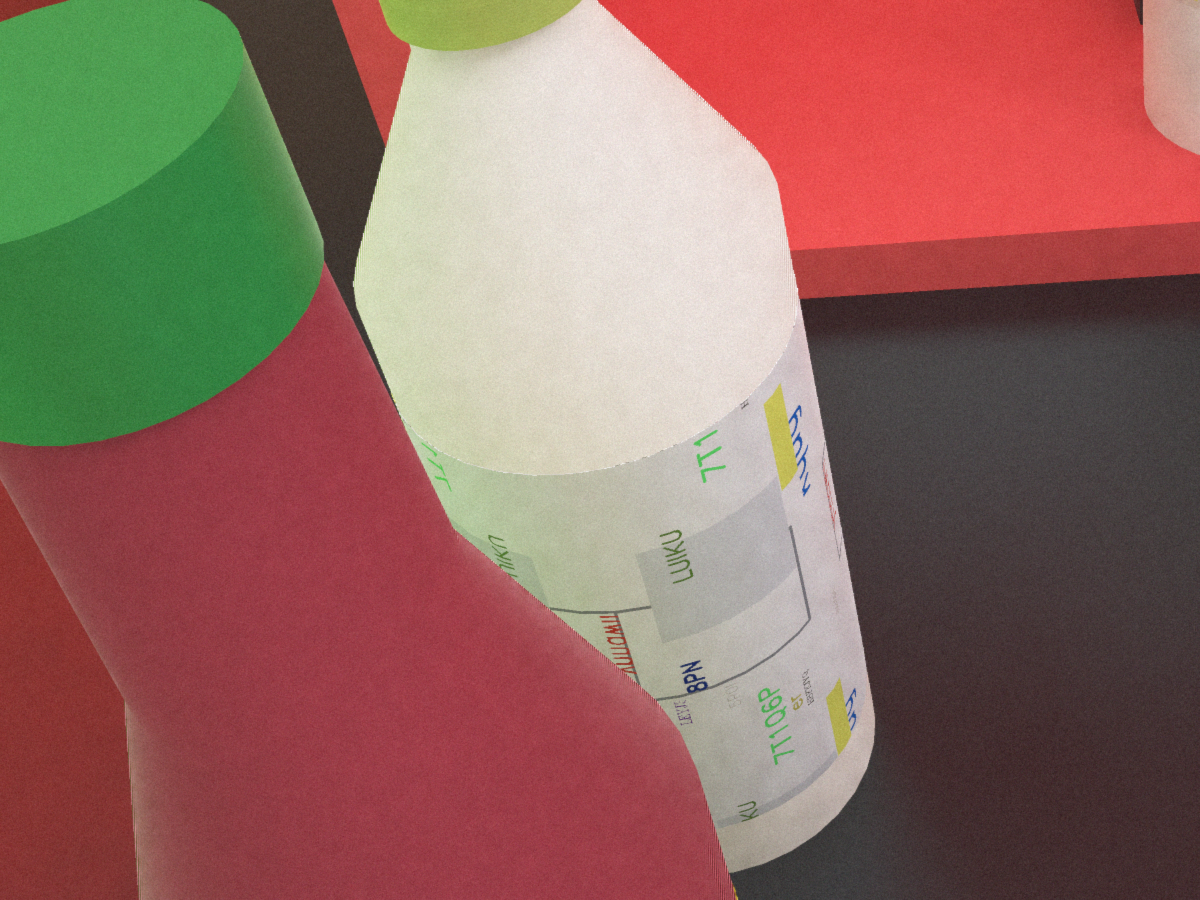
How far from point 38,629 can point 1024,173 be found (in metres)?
1.106

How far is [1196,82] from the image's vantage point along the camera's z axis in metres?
0.416

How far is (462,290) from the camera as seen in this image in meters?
0.249

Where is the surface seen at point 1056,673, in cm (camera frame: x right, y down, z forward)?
(9.0, 4.4, 35.2)

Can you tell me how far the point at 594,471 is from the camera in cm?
26.1

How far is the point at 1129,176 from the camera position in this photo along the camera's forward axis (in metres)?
0.429

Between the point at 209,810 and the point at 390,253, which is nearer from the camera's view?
the point at 209,810

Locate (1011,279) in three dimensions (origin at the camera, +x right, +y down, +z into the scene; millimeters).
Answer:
(99, -41, 433)

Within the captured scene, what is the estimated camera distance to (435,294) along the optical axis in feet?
0.826

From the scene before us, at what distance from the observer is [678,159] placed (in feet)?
0.820

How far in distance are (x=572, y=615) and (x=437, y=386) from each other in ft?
0.162

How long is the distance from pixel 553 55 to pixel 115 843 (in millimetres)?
1080

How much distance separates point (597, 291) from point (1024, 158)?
0.229 metres

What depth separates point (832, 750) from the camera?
0.328 metres

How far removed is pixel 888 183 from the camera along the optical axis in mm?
447

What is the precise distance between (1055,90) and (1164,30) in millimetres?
46

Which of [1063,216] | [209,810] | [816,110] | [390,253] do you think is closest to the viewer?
[209,810]

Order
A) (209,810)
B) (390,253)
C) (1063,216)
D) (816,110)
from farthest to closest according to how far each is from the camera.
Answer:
(816,110) > (1063,216) > (390,253) > (209,810)

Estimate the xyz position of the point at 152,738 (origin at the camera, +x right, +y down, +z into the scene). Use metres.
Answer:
(-0.038, 0.024, 0.152)

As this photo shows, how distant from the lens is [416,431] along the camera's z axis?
0.902ft

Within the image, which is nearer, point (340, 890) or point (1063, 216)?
point (340, 890)

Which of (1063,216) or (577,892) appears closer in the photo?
(577,892)
